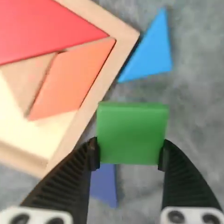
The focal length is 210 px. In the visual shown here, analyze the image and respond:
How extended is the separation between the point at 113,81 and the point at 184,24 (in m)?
0.057

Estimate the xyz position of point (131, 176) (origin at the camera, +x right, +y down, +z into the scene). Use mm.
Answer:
(16, 52, 172)

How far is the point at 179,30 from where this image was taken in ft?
0.427

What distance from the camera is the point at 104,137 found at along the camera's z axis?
4.76 inches

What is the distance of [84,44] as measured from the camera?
0.125m

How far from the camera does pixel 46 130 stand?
15.3 centimetres

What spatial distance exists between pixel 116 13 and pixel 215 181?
0.153 metres

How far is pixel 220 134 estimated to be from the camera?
158 mm

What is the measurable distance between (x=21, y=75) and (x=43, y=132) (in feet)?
0.142

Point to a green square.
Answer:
[132, 133]

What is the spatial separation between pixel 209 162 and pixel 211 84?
0.065 m

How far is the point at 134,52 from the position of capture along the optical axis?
0.429 feet

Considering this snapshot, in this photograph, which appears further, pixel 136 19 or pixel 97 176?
pixel 97 176

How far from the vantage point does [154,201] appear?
18.2 cm

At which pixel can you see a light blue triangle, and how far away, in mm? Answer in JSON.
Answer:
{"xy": [151, 49], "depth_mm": 127}

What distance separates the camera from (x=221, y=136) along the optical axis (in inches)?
6.26

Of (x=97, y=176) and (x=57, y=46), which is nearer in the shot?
(x=57, y=46)

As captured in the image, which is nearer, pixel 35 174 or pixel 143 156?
pixel 143 156

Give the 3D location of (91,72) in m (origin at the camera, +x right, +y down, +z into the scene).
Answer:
(-0.013, -0.024, 0.131)
